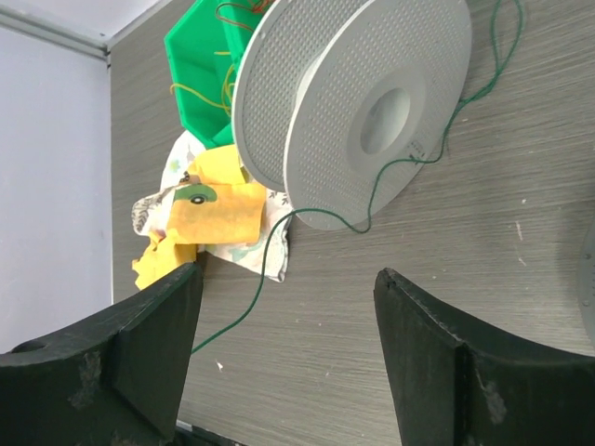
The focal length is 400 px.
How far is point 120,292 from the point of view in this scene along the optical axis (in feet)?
2.531

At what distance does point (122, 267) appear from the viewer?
771mm

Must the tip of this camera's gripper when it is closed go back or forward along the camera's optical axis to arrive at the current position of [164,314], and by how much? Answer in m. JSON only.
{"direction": "back", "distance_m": 0.040}

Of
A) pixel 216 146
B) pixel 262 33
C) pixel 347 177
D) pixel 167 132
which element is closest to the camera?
pixel 262 33

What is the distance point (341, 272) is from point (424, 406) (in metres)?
0.359

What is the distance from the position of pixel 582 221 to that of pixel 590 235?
69 mm

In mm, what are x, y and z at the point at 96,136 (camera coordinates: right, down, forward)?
(-443, -192, 880)

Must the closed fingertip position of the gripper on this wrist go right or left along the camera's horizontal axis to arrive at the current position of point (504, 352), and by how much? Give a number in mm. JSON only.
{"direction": "right", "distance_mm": 41}

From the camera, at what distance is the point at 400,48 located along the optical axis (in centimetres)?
27.0

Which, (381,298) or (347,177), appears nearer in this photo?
(381,298)

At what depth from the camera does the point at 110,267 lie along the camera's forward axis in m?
0.839

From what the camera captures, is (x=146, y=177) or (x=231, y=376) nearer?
(x=231, y=376)

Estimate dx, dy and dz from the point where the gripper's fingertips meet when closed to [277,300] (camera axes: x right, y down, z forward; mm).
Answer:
(-21, 79, 363)

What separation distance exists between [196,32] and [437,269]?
17.34 inches

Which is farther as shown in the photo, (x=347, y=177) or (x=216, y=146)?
(x=216, y=146)

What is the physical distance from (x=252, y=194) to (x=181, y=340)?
40.2 cm

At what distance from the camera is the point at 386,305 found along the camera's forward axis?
0.132 metres

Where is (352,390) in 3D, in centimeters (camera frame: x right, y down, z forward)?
(6.1, 18.4, 43.9)

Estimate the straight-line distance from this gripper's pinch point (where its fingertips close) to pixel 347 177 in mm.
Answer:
185

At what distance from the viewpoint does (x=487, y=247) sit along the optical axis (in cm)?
35.7

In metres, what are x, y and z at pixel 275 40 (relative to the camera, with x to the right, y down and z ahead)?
(-0.015, -0.127, 0.279)

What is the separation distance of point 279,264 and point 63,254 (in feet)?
1.785

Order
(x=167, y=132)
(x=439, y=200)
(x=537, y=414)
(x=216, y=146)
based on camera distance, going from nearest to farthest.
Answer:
(x=537, y=414), (x=439, y=200), (x=216, y=146), (x=167, y=132)

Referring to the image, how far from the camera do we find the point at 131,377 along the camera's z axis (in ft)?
0.285

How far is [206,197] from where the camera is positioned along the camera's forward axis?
0.524 meters

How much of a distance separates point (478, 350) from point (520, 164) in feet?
1.056

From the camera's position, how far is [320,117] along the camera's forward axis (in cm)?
26.1
